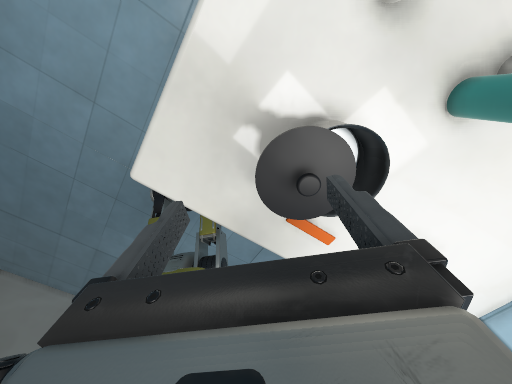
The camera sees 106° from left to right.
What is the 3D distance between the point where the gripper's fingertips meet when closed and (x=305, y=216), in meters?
0.215

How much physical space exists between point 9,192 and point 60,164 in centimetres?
52.9

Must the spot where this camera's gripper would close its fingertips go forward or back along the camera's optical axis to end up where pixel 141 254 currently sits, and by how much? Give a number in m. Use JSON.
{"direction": "back", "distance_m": 0.051}

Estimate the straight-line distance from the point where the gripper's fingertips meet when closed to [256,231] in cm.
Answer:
35.4

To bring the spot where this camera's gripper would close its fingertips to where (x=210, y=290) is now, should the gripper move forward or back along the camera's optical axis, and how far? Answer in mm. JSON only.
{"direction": "back", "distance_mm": 94}

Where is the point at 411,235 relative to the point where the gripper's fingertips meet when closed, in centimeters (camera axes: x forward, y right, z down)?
(-7.4, 6.4, 1.2)

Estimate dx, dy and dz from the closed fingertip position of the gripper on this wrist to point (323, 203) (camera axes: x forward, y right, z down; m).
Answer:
(0.178, 0.116, 0.014)

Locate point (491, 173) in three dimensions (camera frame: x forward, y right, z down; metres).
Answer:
(0.421, 0.508, -0.040)

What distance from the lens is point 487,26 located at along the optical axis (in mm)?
311

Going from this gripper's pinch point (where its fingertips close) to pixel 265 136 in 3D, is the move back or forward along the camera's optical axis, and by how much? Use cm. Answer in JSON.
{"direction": "forward", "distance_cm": 23.7}

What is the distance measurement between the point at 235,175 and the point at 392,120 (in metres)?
0.327

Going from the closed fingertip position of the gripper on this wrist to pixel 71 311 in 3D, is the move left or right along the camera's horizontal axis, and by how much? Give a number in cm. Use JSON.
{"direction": "left", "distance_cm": 5.7}

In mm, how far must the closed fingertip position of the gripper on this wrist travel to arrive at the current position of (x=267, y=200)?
179

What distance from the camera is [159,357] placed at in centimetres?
4.4

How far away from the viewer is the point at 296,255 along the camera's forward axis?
52.9 centimetres

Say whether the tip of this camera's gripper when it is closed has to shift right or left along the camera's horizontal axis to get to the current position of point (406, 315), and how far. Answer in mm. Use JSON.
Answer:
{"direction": "right", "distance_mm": 35}

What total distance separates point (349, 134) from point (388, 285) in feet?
1.272

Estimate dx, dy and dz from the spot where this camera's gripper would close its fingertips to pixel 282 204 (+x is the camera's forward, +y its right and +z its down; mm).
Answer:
(180, 47, 15)

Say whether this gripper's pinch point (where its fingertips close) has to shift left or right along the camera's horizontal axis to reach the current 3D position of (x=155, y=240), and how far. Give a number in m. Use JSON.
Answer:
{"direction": "left", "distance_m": 0.057}

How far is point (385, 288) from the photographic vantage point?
0.049 metres
